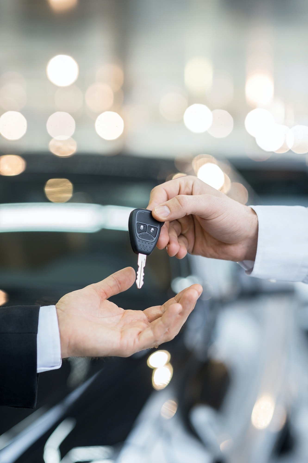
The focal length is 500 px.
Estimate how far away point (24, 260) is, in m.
0.836
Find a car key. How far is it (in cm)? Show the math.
Pixel: (143, 237)
Endpoints: (139, 288), (144, 208)
Size in the image = sqrt((144 - 139)^2 + (288 - 208)^2) = 80 px
Actual size: about 9.3 cm
Depth = focal length * actual size / size in the image = 500 * 9.3 / 80 = 58.1 cm
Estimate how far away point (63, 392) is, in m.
0.605
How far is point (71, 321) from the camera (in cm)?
53.2
